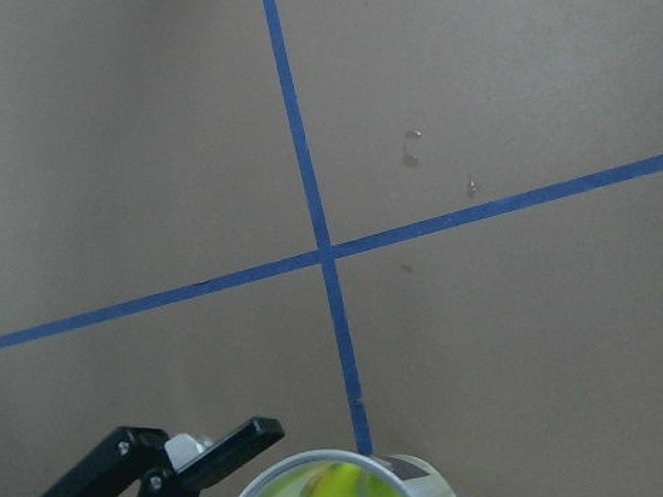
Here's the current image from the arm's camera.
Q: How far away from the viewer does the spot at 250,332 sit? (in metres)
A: 0.466 metres
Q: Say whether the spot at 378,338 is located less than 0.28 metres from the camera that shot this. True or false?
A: false
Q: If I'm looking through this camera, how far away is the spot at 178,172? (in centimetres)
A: 51.3 centimetres
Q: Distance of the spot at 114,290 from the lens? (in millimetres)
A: 499 millimetres
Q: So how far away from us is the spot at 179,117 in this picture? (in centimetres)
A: 52.5 centimetres
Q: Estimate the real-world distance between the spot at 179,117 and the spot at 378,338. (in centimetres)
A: 24.2 centimetres
